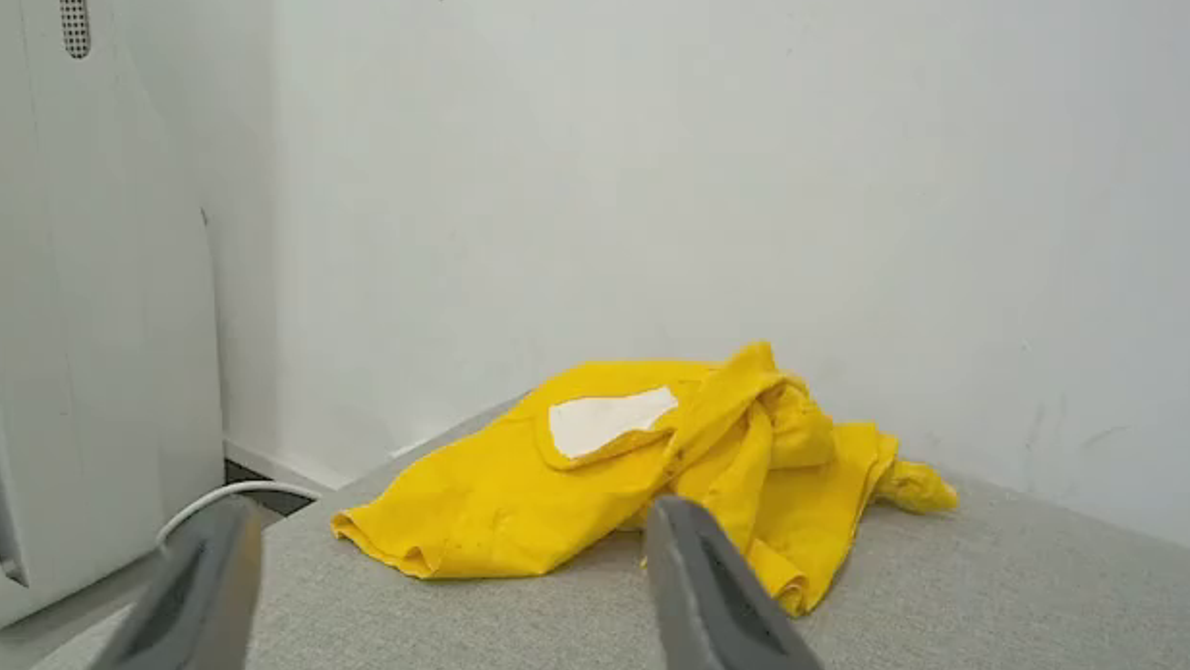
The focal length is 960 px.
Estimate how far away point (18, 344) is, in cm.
81.8
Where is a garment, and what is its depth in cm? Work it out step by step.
Position in the image: (624, 431)
Opposite edges: (445, 447), (954, 496)
Size in the image = √((954 − 445)² + (496 − 447)²) = 511 px
True size ≈ 24.8 cm
Distance = focal length × true size / size in the image = 960 × 24.8 / 511 = 46.6 cm
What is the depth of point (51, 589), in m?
0.943
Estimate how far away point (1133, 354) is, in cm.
59.3
